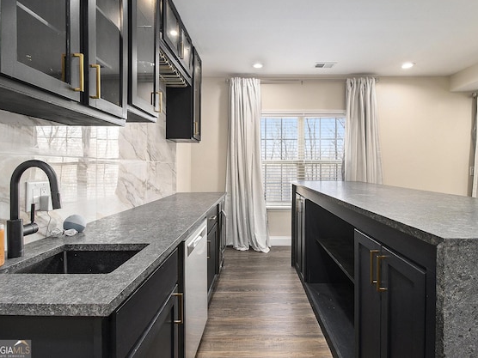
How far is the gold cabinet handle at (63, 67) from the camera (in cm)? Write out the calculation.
Edge pixels: (63, 53), (63, 81)
True size: about 8.6 cm
Size in pixels = 81 - 53 = 28 px
Focal length: about 310 px
Depth = focal length * true size / size in pixels = 310 * 8.6 / 28 = 95.2 cm
